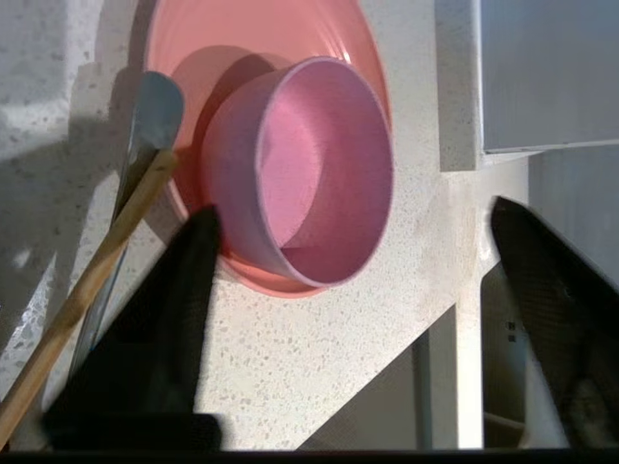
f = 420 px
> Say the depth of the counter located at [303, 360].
28.1 cm
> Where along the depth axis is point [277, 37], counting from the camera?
24.3 cm
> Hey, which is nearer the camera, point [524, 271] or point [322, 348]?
Point [524, 271]
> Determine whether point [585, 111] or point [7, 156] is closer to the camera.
Point [7, 156]
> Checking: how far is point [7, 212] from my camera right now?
15.0 cm
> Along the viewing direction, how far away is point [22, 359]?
15.4 cm
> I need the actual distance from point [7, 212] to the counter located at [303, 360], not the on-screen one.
19.1 cm
